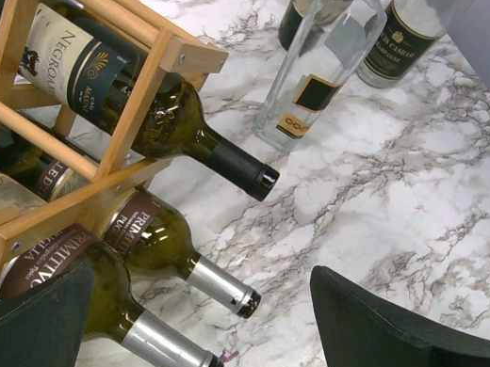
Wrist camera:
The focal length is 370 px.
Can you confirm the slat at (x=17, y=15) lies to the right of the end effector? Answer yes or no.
No

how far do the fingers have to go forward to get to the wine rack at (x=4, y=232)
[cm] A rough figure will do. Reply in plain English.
The gripper's remaining advance to be level with the wine rack at (x=4, y=232) is 3 cm.

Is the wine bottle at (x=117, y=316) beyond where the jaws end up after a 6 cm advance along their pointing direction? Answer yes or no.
No

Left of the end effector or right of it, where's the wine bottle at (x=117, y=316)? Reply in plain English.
From the hand's current position, the wine bottle at (x=117, y=316) is to the left.

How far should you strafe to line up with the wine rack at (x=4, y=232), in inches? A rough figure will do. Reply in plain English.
The left/right gap between the gripper fingers and the wine rack at (x=4, y=232) measures 4 in left.

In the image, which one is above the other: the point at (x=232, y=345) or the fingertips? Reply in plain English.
In the image, the fingertips are above the point at (x=232, y=345).

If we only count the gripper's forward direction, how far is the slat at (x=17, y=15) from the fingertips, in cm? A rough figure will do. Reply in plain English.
The approach-axis offset between the TCP and the slat at (x=17, y=15) is 19 cm.

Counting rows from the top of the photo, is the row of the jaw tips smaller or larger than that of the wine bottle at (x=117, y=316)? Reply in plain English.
The row number is smaller for the jaw tips.

